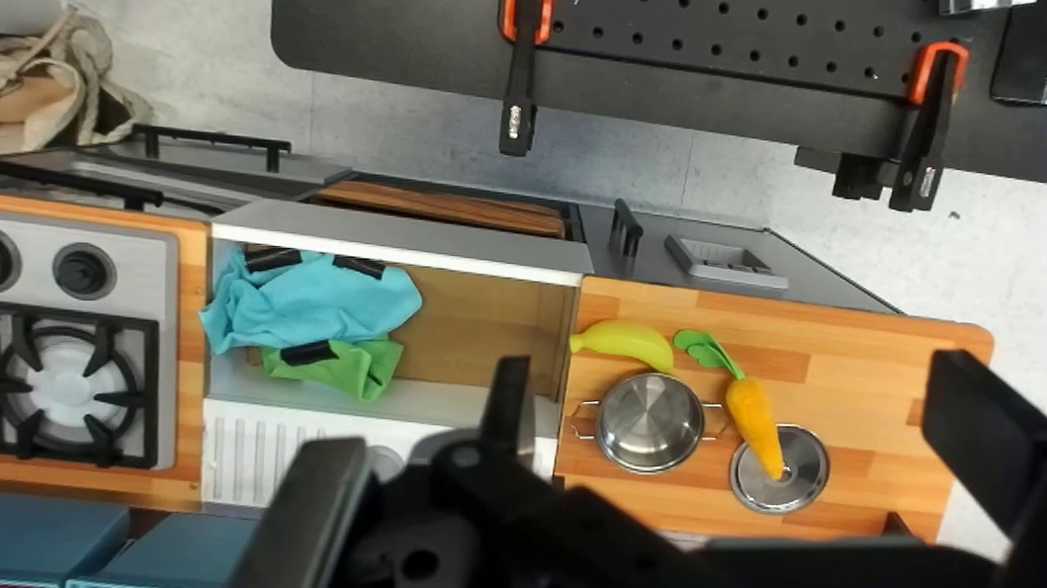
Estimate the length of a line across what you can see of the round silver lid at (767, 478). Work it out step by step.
Physical size ≈ 10.0 cm
Edge pixels: (735, 495), (825, 448)
Size in the image = √((825 - 735)² + (495 - 448)²) = 102 px
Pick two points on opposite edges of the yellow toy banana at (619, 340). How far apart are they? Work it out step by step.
Physical size ≈ 8.9 cm
Edge pixels: (579, 332), (674, 353)
Size in the image = √((674 - 579)² + (353 - 332)²) = 97 px
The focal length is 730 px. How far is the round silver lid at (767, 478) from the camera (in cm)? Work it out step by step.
Depth = focal length · physical size / size in the image = 730 · 10.0 / 102 = 71.6 cm
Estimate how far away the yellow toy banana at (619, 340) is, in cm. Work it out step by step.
Depth = focal length · physical size / size in the image = 730 · 8.9 / 97 = 67.0 cm
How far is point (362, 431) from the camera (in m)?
0.693
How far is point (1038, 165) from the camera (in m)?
0.584
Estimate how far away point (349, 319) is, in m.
0.701
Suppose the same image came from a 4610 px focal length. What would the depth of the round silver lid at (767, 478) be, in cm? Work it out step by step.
Depth = focal length · physical size / size in the image = 4610 · 10.0 / 102 = 452.0 cm
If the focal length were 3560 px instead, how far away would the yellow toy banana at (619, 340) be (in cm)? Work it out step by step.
Depth = focal length · physical size / size in the image = 3560 · 8.9 / 97 = 326.6 cm
